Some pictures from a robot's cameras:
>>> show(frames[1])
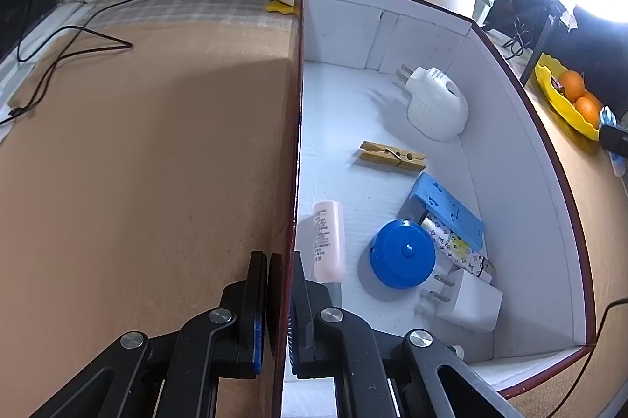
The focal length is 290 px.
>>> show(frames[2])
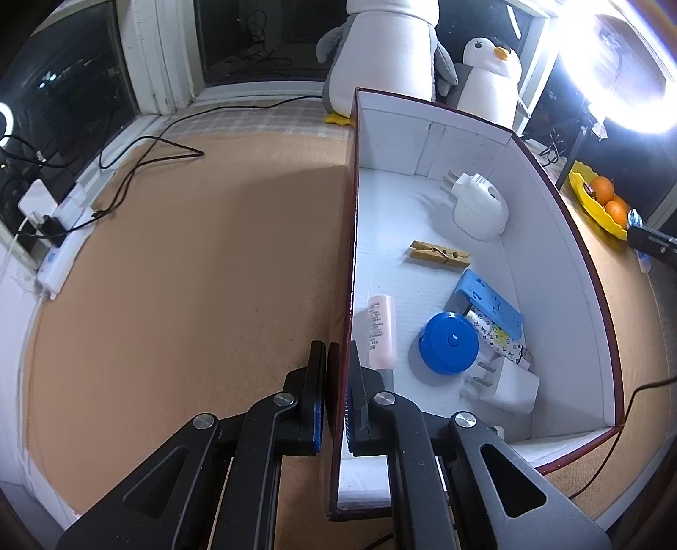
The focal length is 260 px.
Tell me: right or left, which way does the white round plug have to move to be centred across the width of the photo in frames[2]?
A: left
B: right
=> A
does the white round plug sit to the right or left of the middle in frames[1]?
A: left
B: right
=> B
